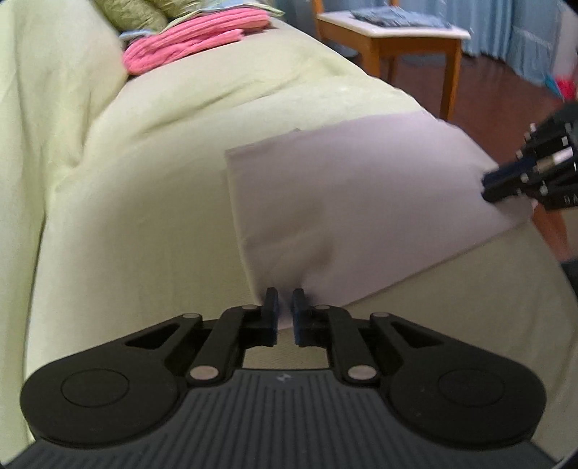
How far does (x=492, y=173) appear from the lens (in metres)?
0.194

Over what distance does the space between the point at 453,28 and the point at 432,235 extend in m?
0.774

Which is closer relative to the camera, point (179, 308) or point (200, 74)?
point (179, 308)

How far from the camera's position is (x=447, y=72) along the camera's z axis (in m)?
0.665

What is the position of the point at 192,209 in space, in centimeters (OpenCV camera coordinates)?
(-9.2, -2.0, 25.6)

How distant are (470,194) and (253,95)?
1.114 ft

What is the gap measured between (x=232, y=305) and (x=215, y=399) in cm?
14.1

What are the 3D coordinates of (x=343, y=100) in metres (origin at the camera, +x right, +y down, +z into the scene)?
(0.079, -0.175, 0.329)

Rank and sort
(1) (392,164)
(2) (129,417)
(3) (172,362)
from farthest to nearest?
(1) (392,164), (3) (172,362), (2) (129,417)

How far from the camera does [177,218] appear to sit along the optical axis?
25.4 cm

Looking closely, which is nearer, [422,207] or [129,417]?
[129,417]

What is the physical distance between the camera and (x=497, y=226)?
0.179 metres

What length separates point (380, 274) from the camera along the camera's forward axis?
0.587ft

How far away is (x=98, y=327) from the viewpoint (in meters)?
0.197

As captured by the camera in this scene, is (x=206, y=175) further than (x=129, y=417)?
Yes

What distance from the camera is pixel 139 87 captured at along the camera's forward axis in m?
0.535

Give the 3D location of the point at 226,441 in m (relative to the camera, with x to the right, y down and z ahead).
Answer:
(-0.011, 0.041, 0.039)

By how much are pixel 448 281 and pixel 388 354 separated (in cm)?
12.9

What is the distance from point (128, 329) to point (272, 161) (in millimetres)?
207

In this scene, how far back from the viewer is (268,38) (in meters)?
0.554

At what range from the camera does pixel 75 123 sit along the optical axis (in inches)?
14.56

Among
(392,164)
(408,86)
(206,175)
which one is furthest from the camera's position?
(408,86)

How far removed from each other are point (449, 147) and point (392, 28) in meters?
0.506
